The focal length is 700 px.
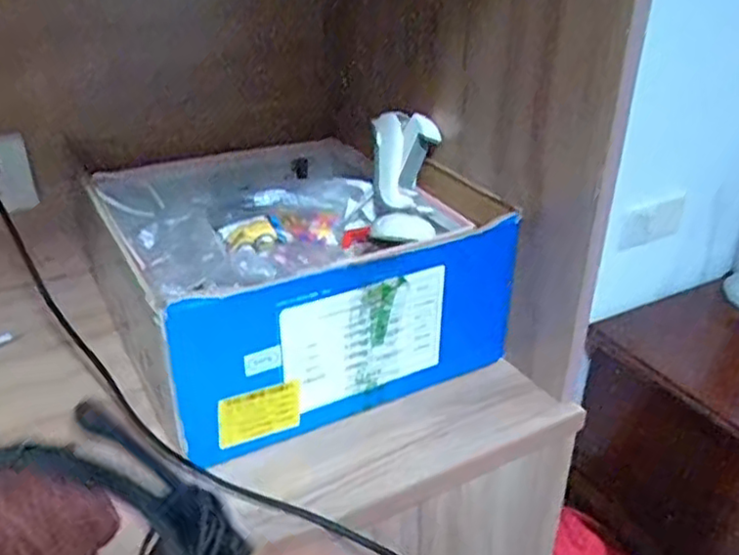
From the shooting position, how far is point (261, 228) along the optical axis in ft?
1.945

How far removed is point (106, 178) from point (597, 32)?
1.634 feet

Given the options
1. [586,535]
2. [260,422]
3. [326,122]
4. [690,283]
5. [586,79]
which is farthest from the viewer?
[690,283]

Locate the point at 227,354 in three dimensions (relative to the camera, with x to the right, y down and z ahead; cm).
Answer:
(-10.5, 5.7, 51.7)

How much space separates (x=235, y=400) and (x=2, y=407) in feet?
0.737

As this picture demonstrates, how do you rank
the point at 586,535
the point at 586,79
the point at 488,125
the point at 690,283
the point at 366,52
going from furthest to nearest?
the point at 690,283
the point at 586,535
the point at 366,52
the point at 488,125
the point at 586,79

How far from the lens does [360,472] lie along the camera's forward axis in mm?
562

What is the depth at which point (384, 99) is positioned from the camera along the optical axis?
712 mm

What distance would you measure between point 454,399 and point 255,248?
0.224 metres

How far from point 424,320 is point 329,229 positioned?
11.8 centimetres

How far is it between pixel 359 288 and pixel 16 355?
359 mm

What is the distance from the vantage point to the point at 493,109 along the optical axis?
0.605 meters

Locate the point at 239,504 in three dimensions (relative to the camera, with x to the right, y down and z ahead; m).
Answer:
(-0.097, 0.169, 0.520)

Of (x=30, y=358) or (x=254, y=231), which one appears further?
(x=30, y=358)

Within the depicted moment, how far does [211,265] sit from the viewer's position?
0.533 meters

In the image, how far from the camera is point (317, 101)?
0.814 metres

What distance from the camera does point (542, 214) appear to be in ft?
2.133

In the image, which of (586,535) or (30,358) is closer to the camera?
(30,358)

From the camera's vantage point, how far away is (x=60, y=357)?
67.5 cm

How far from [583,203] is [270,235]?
264 mm

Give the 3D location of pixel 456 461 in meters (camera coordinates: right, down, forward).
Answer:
(0.073, 0.153, 0.581)

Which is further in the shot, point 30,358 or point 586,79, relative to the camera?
point 30,358

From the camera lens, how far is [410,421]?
61.2 cm
